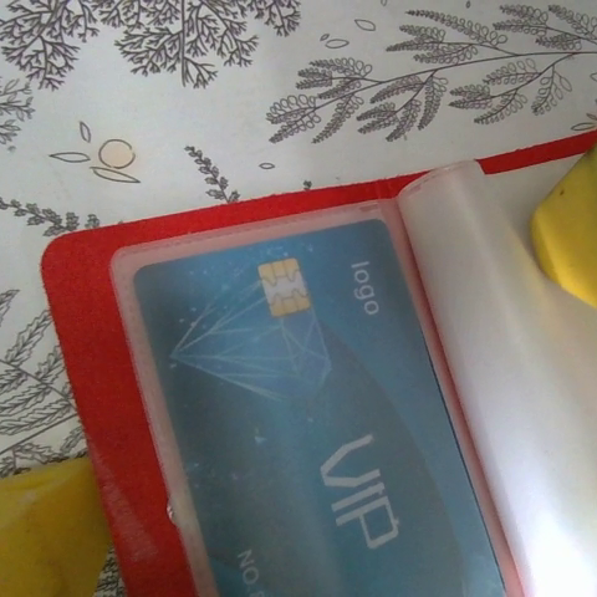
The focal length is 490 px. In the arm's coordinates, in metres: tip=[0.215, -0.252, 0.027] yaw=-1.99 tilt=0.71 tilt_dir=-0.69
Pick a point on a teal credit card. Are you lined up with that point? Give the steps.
Teal credit card: at (325, 469)
Going straight down, the gripper lands at: (357, 475)
Offset right in the picture ≈ -0.006 m
Offset up in the picture ≈ 0.002 m
Picture right, in the arm's axes = (cos(yaw), sin(yaw)) = (cos(-1.99), sin(-1.99)) = (-0.407, -0.913)
Picture up, in the arm's axes = (-sin(yaw), cos(yaw)) = (0.913, -0.407)
Move = offset right * picture right + offset up * picture up = -0.006 * (-0.407, -0.913) + 0.002 * (0.913, -0.407) = (0.004, 0.005) m
New position = tip + move = (0.215, -0.252) + (0.004, 0.005) = (0.219, -0.247) m
Distance to move = sqrt(0.004^2 + 0.005^2) = 0.006 m
Lined up (within 0.02 m)? 0.006 < 0.02, so yes
